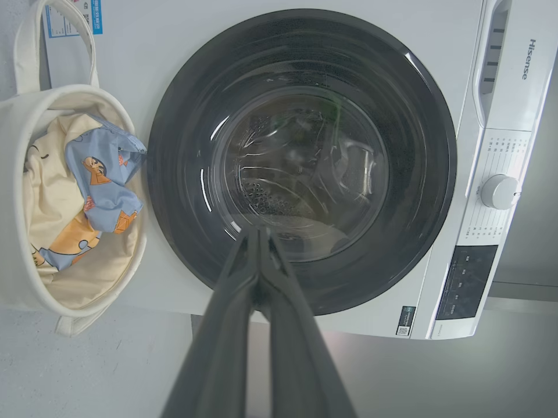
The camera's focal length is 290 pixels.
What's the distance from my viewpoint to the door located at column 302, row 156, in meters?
That's 0.514 meters.
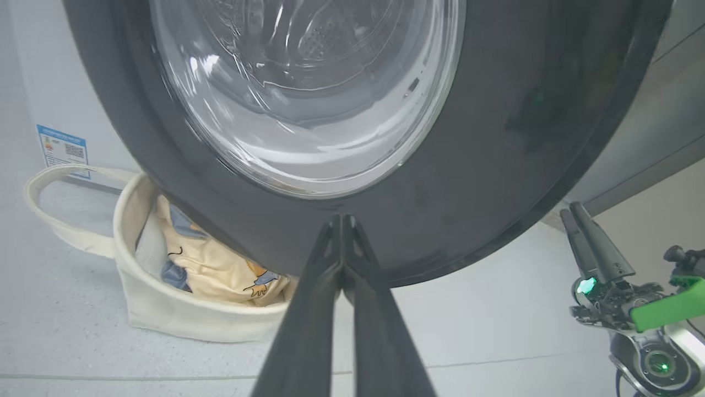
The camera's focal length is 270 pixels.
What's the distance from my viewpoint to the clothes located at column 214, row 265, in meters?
That's 0.403 meters.
